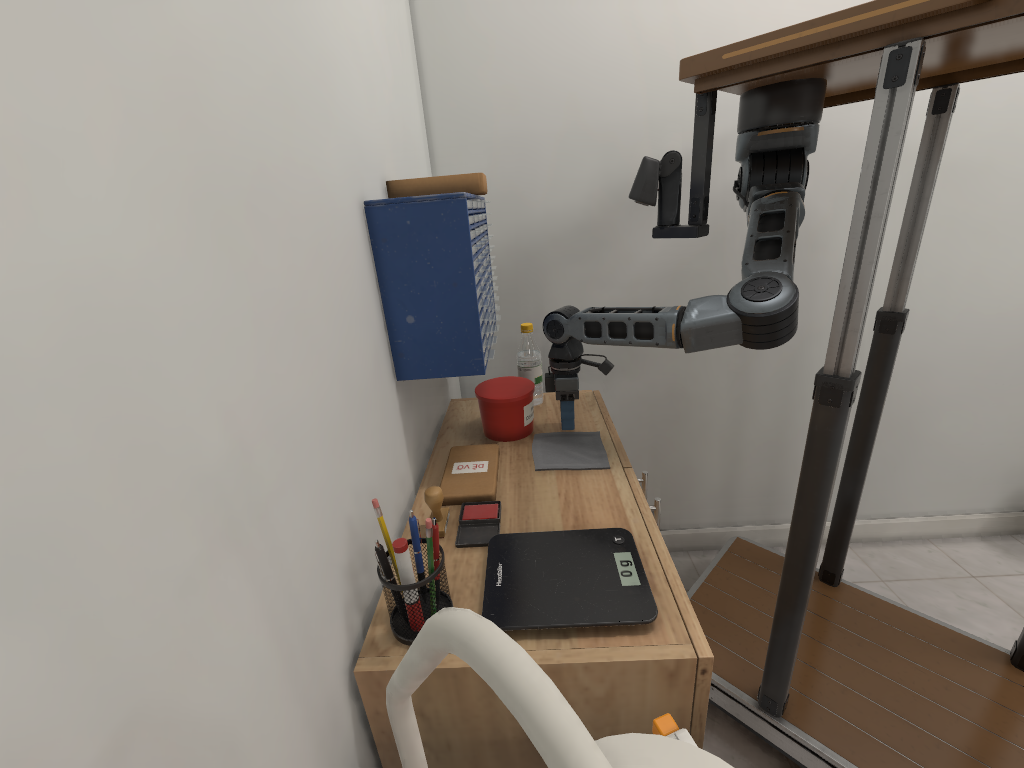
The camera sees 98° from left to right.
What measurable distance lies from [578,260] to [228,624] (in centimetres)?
122.0

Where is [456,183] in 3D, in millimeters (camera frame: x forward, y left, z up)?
(807, 101, 364)

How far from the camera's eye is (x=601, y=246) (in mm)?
1325

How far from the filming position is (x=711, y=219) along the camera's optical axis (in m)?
1.293

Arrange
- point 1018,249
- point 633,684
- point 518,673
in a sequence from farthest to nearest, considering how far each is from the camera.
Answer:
point 1018,249 > point 633,684 > point 518,673

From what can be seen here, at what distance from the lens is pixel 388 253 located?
714 mm

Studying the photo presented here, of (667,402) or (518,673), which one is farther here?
(667,402)

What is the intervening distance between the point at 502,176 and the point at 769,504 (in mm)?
1486

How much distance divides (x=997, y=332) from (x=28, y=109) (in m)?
2.131

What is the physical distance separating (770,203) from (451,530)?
838 millimetres

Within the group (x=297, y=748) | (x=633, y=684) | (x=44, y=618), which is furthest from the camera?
(x=633, y=684)

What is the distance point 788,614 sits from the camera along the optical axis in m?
0.929

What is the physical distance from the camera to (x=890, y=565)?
5.203 ft

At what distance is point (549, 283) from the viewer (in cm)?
136.8

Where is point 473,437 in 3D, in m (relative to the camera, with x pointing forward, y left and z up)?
(1.041, 0.090, -0.125)

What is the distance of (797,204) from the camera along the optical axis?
0.817m

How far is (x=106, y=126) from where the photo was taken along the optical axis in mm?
266

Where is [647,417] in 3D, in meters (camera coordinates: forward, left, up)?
(1.532, -0.467, -0.116)

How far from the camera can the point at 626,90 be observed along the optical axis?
1.178 m

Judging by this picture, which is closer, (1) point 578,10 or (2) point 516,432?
(2) point 516,432

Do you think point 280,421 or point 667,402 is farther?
point 667,402

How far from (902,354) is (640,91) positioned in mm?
1172

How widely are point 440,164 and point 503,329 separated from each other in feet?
1.664
